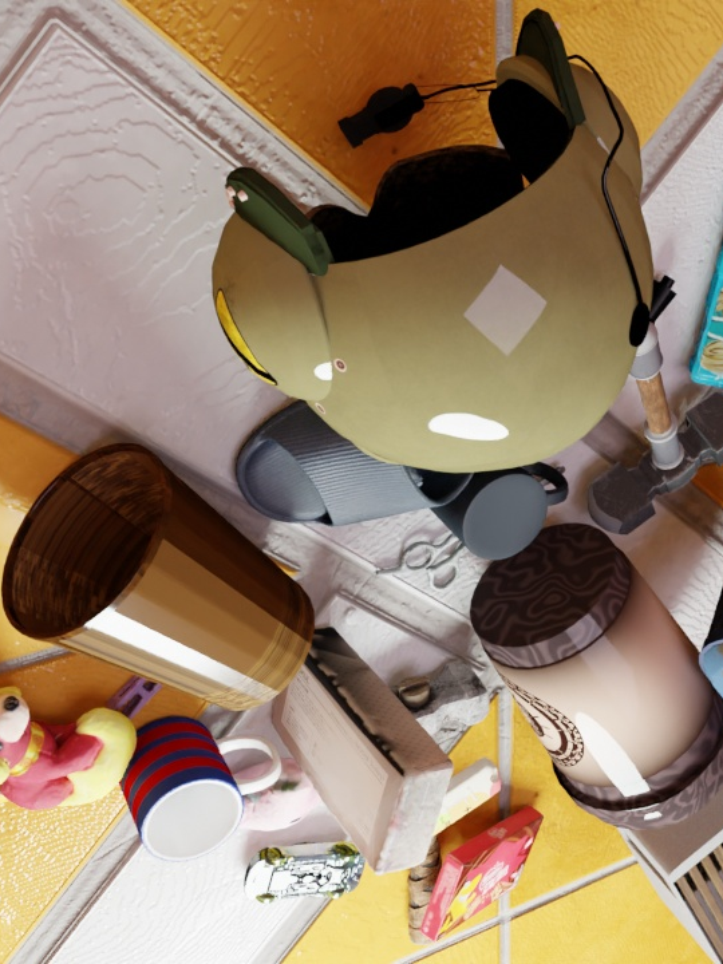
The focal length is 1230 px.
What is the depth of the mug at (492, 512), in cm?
92.3
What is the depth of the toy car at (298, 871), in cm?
103.6
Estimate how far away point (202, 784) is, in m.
0.87
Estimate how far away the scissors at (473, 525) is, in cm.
96.6
